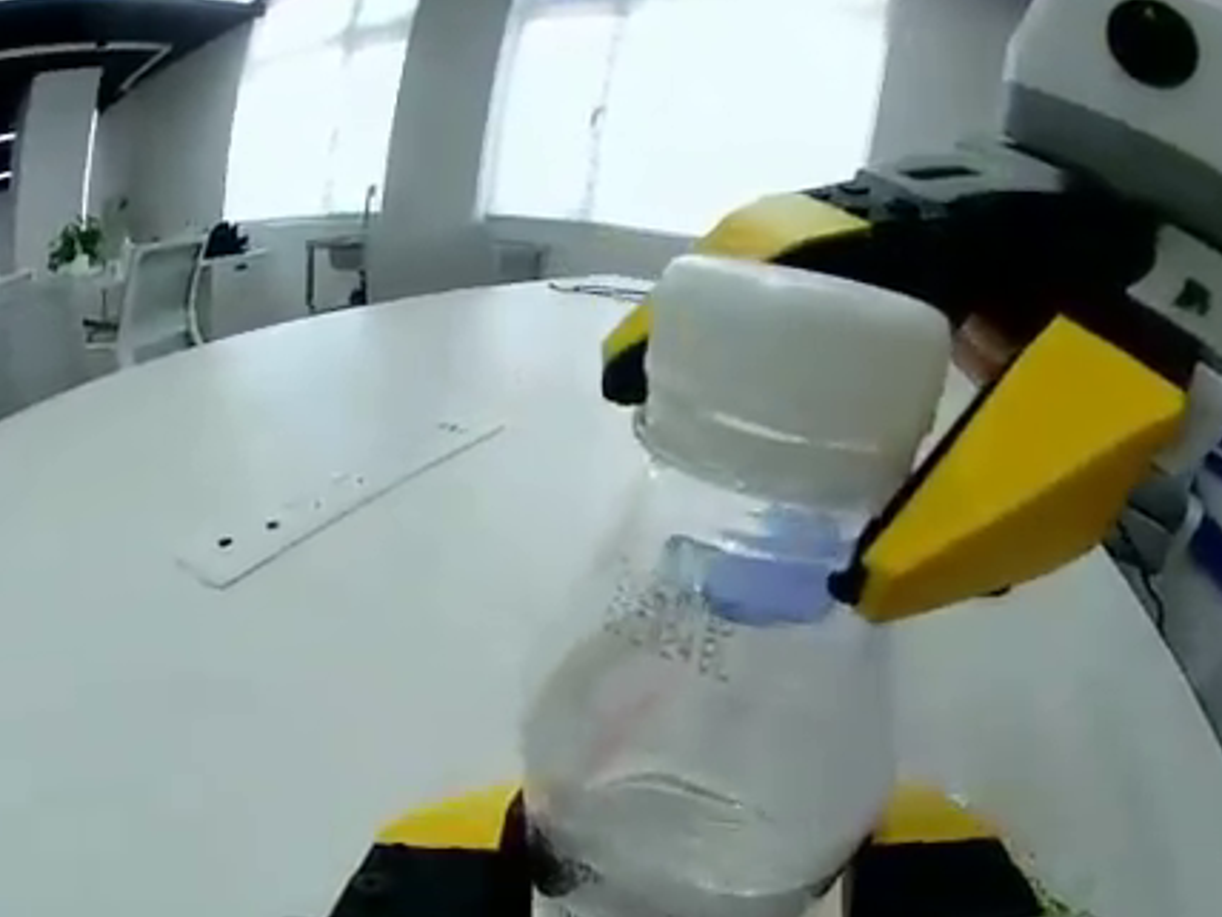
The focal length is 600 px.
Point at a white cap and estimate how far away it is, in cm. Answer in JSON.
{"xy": [795, 384], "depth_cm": 5.1}
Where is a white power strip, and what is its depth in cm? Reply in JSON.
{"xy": [229, 549], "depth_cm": 27.1}
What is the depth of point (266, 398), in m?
0.48
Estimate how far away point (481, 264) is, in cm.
259.3
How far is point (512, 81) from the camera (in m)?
2.21
